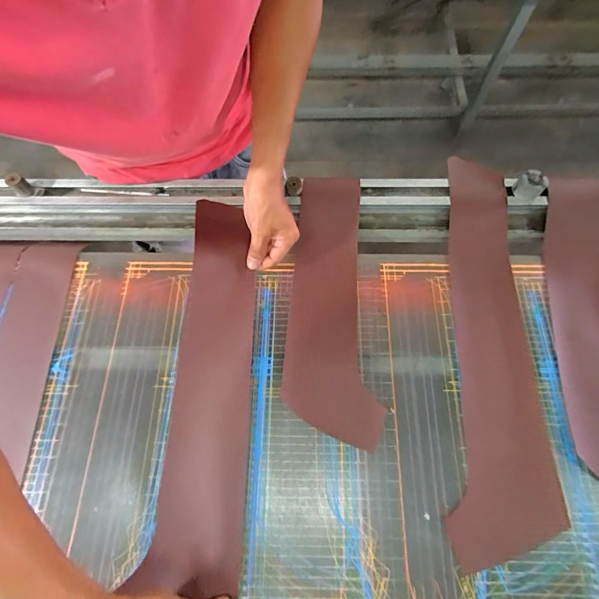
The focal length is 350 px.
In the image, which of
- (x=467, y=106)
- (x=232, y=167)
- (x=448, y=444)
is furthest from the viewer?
(x=467, y=106)

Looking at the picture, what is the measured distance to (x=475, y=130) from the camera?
1378mm

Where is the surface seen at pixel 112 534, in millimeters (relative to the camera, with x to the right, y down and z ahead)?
(-218, 274, 406)

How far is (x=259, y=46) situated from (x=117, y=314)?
0.397 metres

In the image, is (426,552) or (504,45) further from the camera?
(504,45)

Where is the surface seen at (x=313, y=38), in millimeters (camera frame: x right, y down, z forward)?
(16, -297, 396)

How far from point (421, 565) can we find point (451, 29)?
2014 millimetres

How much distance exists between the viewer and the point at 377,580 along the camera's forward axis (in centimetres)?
38.3

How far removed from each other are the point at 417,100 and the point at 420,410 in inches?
62.70

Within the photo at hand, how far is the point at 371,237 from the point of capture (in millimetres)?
570

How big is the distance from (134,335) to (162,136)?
27.3cm

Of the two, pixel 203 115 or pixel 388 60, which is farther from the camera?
pixel 388 60

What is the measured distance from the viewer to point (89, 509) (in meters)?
0.416

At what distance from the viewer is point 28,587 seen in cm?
25.6

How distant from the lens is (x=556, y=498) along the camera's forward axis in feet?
1.298

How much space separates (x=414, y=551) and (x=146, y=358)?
407mm

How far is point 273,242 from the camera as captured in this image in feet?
1.588

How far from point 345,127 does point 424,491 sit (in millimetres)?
1464

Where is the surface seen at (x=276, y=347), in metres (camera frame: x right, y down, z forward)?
(-0.032, 0.067, 0.484)

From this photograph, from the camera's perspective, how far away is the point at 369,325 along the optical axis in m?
0.496

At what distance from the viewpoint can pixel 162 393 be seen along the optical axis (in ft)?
1.522

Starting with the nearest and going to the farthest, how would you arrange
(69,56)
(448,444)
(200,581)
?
(69,56) → (200,581) → (448,444)

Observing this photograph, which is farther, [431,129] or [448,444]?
[431,129]
